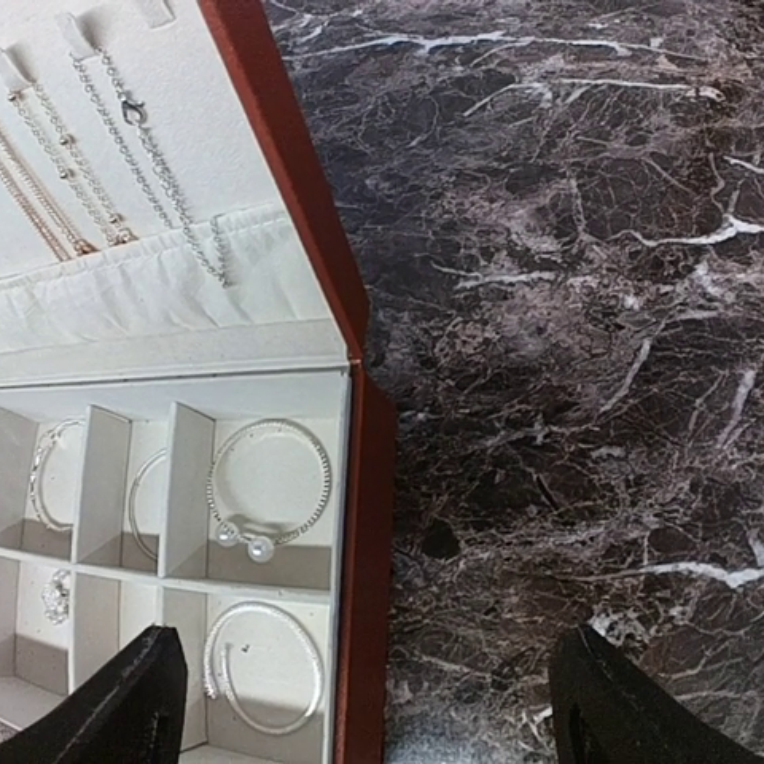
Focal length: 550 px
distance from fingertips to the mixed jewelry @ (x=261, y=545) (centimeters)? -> Measured at the fingertips, my distance to the mixed jewelry @ (x=261, y=545) is 14.0 cm.
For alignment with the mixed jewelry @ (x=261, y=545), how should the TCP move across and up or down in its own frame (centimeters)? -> The alignment correction needed for the mixed jewelry @ (x=261, y=545) in the end effector's frame is 4.5 cm left and 7.3 cm down.
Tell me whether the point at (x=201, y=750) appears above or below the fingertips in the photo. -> In the photo, the point at (x=201, y=750) is below the fingertips.
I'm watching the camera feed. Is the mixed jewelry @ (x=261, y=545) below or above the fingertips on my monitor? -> In the picture, the mixed jewelry @ (x=261, y=545) is above the fingertips.
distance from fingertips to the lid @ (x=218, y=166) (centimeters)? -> Measured at the fingertips, my distance to the lid @ (x=218, y=166) is 13.7 cm.
